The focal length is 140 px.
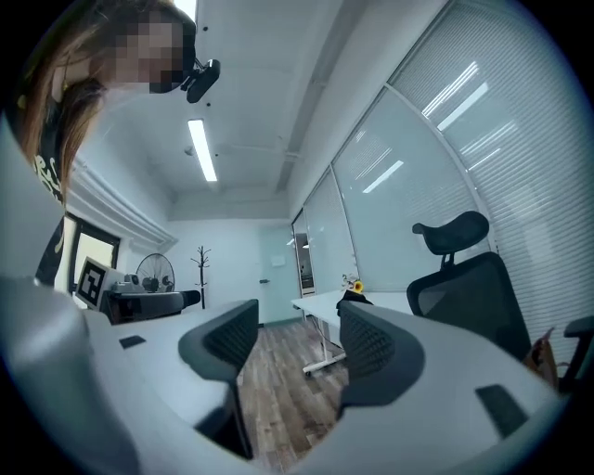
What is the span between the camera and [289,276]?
302.9cm

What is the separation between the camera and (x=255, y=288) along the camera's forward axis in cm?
274.0

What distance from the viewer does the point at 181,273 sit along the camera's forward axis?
2.36m

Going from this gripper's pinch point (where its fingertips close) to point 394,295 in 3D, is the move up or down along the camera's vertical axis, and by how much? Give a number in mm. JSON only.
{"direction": "down", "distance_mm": 388}

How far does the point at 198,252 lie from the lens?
8.617ft

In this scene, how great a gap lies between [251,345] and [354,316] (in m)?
0.07

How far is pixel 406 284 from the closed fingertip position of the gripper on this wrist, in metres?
1.09

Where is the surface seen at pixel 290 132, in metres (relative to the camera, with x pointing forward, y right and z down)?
(2.161, -0.164, -1.787)

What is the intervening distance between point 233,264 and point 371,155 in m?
3.00

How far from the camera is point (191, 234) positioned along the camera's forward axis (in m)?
2.71

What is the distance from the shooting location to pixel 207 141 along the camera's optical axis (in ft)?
4.95

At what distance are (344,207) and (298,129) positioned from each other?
1912 millimetres

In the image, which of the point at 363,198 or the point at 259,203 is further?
the point at 259,203

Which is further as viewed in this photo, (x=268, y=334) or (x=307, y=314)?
(x=307, y=314)

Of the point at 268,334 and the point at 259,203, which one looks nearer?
the point at 268,334

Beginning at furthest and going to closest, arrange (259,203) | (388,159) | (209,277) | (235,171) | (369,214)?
(259,203) > (235,171) > (209,277) > (369,214) > (388,159)

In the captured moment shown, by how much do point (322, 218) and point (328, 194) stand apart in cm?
36.2

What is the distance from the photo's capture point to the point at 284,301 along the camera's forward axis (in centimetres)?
280.6

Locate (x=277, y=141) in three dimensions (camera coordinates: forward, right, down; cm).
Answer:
(239.0, -42.7, -176.0)

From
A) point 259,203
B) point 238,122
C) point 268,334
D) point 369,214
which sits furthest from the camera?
point 259,203

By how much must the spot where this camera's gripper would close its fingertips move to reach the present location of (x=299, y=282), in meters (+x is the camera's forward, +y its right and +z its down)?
(2.937, 0.009, 1.071)

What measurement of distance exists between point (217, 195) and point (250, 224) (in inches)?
47.14

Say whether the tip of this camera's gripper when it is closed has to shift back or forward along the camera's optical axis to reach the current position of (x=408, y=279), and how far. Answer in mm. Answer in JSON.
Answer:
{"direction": "forward", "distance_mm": 696}

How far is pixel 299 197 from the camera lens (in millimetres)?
2856

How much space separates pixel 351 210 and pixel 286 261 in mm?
2130

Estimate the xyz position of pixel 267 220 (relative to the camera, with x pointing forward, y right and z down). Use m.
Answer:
(3.393, -0.779, -0.310)

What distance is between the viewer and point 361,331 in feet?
0.23
